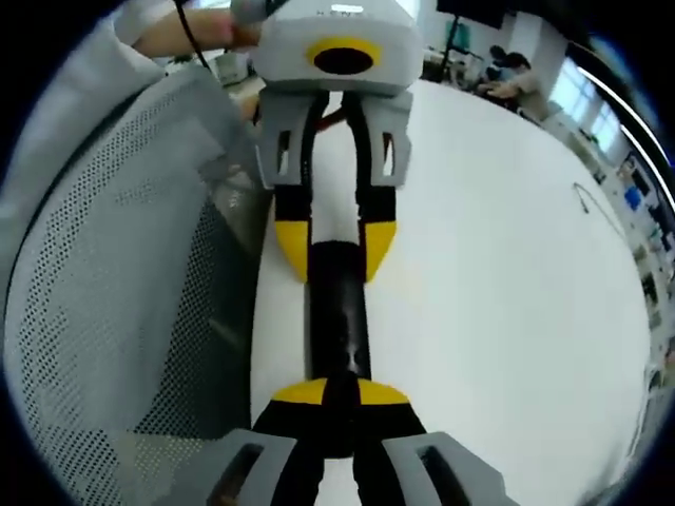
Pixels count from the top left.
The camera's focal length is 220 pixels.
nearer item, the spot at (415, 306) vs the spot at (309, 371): The spot at (309, 371)
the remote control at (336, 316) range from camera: 14.4 cm
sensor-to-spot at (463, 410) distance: 12.6 cm
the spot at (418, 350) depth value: 14.8 cm
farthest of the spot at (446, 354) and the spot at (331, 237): The spot at (331, 237)
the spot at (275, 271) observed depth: 17.1 cm
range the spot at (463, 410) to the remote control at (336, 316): 12.5 cm
